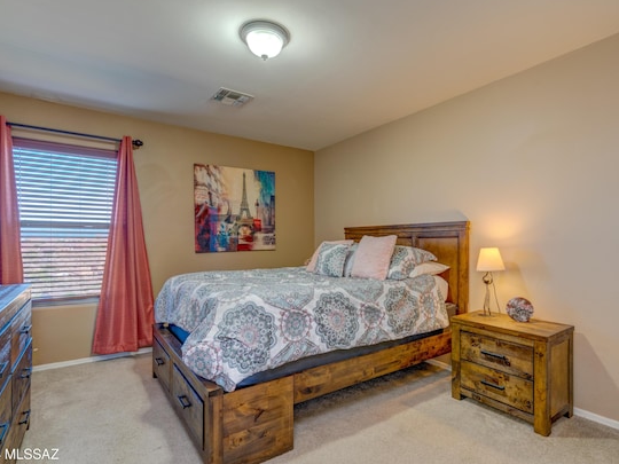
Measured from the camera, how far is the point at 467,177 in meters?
3.01

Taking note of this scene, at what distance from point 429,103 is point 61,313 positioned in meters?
4.15

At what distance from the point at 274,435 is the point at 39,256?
2.93 metres

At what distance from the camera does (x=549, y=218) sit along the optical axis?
7.95ft

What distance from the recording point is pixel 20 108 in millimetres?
3214

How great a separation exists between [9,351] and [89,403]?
1.15 metres

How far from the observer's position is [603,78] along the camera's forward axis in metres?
2.17

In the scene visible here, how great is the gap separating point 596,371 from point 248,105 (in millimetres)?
3582

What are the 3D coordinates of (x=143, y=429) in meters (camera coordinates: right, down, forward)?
(-1.05, 1.26, 2.20)

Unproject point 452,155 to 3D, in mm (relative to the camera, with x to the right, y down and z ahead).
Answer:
(1370, -735, 3143)

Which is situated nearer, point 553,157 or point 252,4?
point 252,4

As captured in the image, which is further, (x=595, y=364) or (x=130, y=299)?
(x=130, y=299)

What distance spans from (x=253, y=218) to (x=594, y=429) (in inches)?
150

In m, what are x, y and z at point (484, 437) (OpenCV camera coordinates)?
(1.08, 1.26, 2.01)

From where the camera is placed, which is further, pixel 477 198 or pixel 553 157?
pixel 477 198

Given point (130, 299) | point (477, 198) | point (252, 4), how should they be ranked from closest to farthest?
point (252, 4), point (477, 198), point (130, 299)

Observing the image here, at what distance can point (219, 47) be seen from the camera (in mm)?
2350

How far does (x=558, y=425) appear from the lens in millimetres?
2107

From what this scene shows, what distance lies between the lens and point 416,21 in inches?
79.7

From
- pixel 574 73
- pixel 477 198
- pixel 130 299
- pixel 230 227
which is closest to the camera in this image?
pixel 574 73

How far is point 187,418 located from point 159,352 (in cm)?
84

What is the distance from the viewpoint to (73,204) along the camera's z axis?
3485 mm

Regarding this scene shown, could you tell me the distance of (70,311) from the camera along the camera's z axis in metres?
3.43
